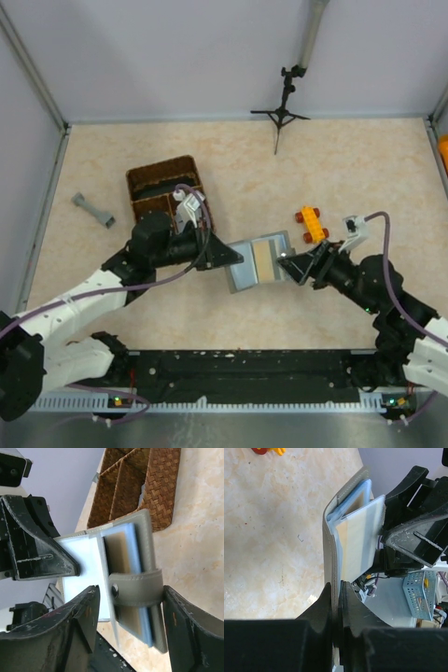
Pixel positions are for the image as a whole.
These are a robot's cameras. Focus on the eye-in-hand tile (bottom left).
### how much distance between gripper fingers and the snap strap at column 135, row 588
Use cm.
2.3 cm.

